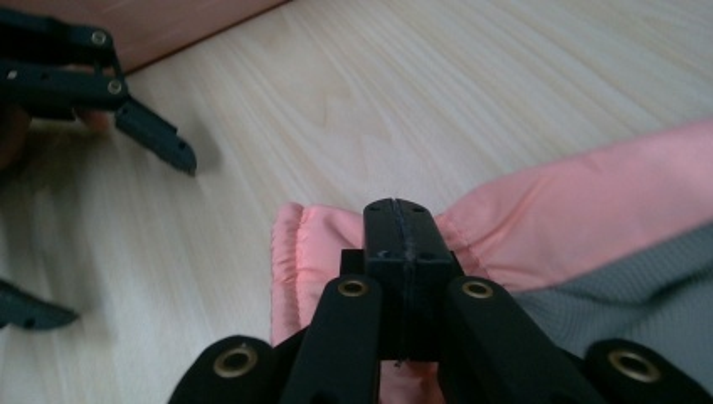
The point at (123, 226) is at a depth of 7 inches.
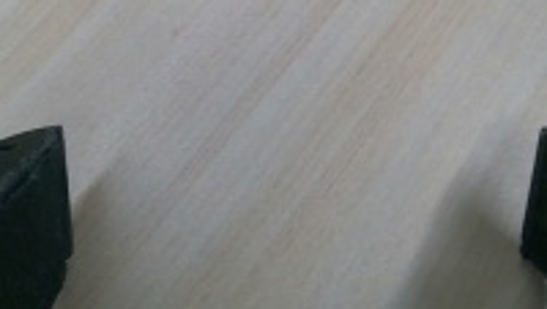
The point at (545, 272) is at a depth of 4 inches.
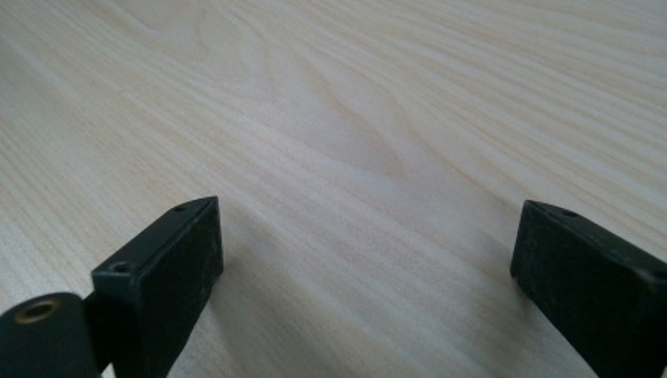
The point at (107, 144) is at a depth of 5 inches.
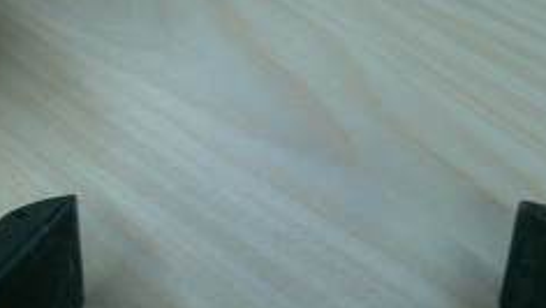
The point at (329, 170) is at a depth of 5 inches.
